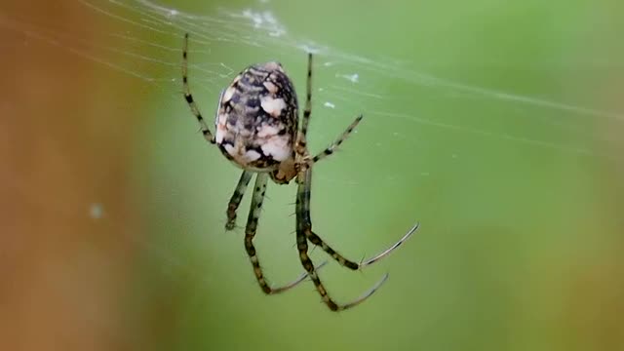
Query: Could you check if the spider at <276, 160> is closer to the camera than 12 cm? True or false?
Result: true
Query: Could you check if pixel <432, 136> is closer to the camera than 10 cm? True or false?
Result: true
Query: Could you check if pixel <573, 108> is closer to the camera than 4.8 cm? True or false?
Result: false
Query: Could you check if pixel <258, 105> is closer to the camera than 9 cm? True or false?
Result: true
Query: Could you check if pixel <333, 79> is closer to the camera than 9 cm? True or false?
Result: true
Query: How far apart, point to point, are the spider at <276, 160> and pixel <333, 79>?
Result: roughly 0.6 in
